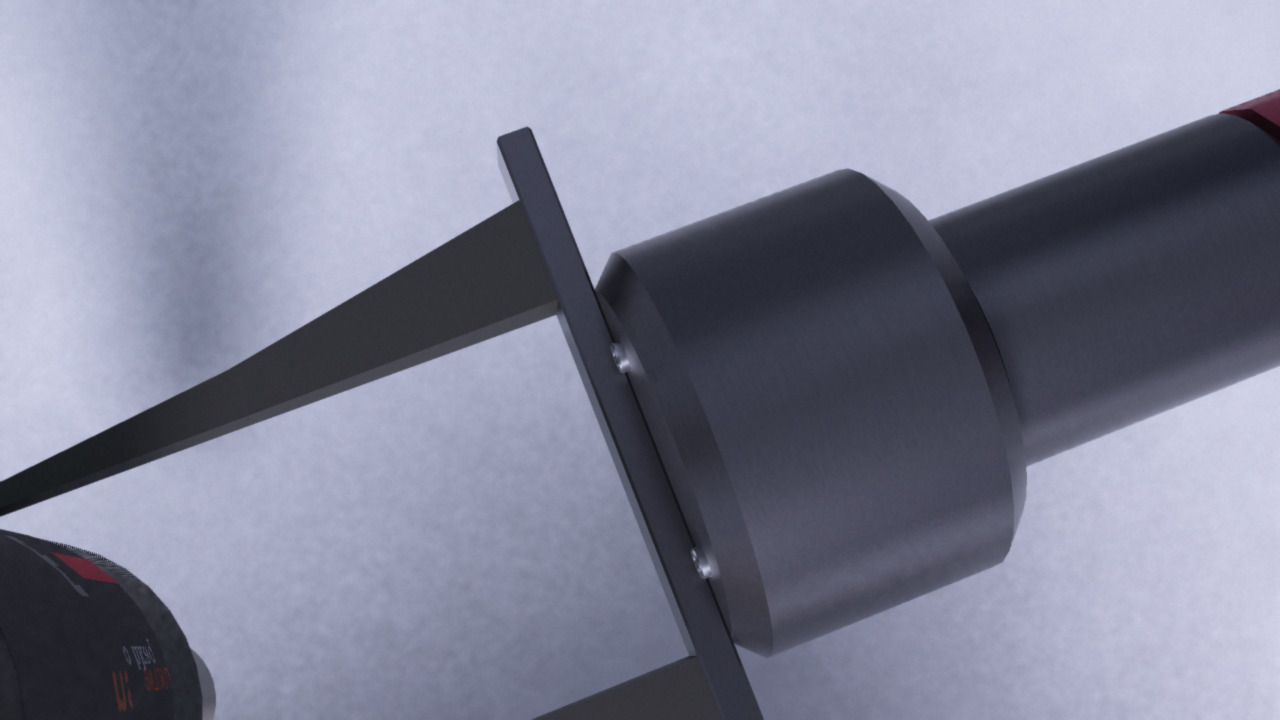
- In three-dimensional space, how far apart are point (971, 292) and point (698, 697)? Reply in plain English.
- Estimated: 7.4cm.
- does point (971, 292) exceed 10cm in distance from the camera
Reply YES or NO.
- YES
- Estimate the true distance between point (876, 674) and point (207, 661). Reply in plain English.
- About 17.6cm.
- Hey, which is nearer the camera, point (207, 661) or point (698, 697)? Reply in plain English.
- Point (698, 697) is nearer.
